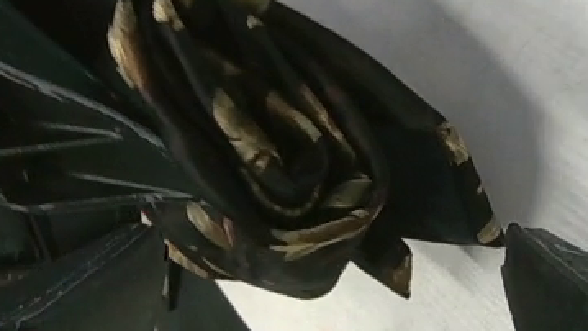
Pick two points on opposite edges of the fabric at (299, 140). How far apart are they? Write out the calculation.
Real size ~ 7.9 cm
Opposite edges: (221, 277), (353, 47)
Apparent size = sqrt((353 - 221)**2 + (277 - 47)**2) = 265 px
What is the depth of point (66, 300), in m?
0.098
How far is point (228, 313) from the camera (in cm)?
40.8
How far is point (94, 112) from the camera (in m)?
0.180
